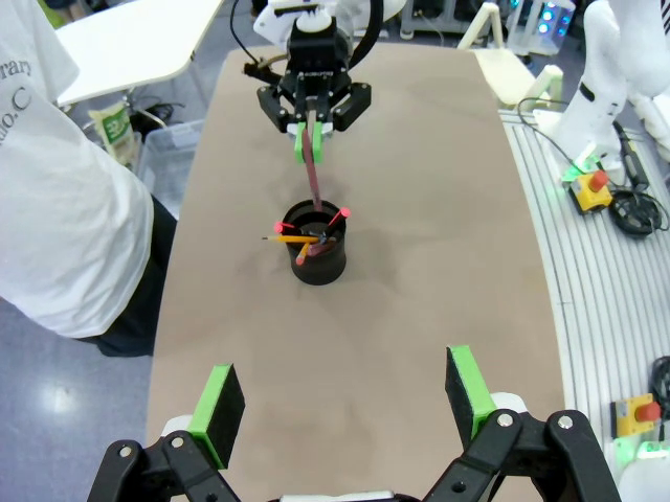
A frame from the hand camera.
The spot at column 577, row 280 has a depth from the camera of 68.5 cm.
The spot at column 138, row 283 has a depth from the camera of 69.7 cm.
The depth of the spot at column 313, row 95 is 41.1 cm.
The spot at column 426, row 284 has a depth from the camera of 54.8 cm.
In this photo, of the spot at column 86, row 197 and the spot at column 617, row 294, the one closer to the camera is the spot at column 86, row 197.
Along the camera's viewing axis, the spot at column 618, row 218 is 73.1 cm out.
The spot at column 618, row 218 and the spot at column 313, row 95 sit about 77.0 cm from each other.
